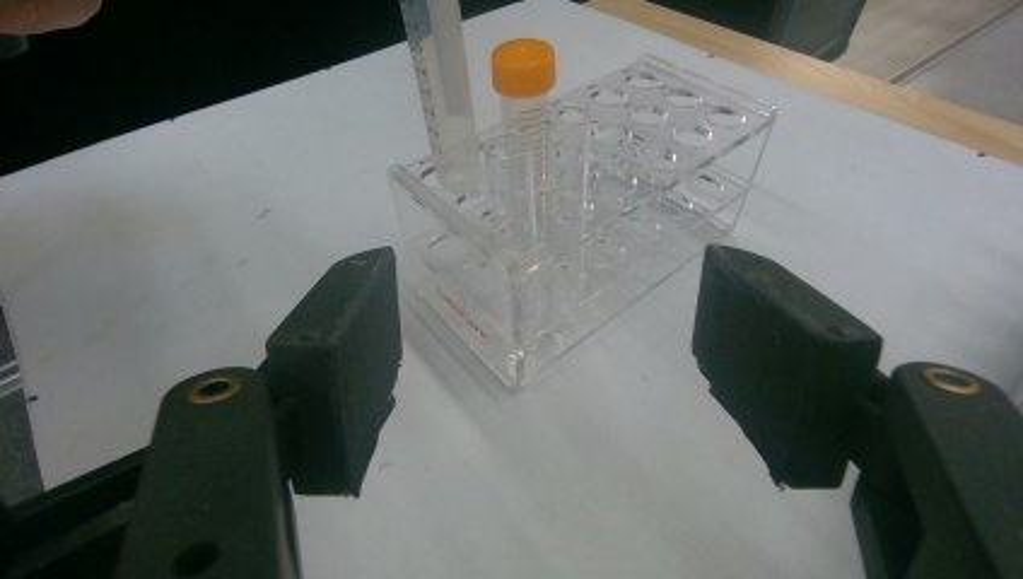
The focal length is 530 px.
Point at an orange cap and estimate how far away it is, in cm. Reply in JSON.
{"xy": [524, 56], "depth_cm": 16.4}
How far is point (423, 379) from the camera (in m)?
0.23
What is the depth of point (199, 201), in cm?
31.7
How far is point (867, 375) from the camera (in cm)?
7.1
